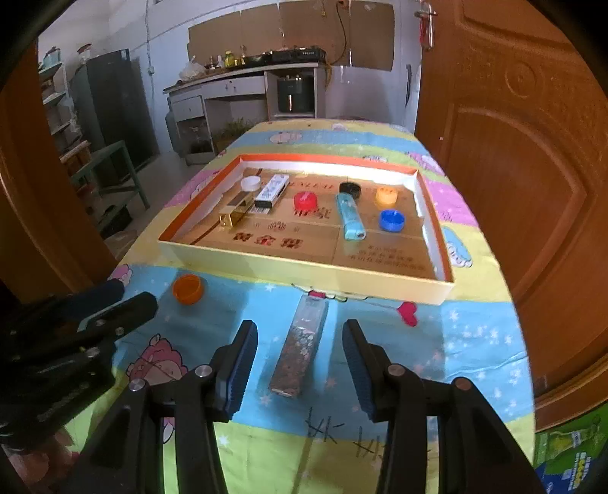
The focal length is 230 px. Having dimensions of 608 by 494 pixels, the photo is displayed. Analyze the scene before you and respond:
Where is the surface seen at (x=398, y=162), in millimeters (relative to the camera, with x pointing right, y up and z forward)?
(190, 204, 401)

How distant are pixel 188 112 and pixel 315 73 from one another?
1007 millimetres

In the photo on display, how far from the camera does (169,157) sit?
206.1 cm

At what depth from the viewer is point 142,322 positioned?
12.2cm

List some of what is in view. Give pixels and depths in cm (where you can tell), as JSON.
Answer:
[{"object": "green stool", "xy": [137, 181], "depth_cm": 119.5}, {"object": "clear oblong box", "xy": [302, 344]}, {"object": "shallow cardboard tray", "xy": [304, 268], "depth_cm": 19.4}, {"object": "teal lighter", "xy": [350, 217], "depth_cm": 25.2}, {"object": "kitchen counter", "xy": [243, 76], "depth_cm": 114.4}]

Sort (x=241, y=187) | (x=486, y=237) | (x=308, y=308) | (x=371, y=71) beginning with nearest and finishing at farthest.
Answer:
(x=308, y=308)
(x=241, y=187)
(x=486, y=237)
(x=371, y=71)

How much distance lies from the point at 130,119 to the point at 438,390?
3007mm

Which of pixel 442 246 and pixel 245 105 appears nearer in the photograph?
pixel 442 246

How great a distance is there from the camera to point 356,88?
144.2cm

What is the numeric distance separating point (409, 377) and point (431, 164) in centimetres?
47.9

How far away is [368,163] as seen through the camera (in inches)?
12.89

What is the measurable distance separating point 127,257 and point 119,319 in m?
0.21

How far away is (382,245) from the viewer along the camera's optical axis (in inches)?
9.39

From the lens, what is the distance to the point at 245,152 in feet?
1.53

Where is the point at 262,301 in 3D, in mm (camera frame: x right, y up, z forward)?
(-35, -33, 205)

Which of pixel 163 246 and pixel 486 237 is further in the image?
pixel 486 237

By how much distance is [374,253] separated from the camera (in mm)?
227

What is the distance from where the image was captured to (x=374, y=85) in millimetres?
1386
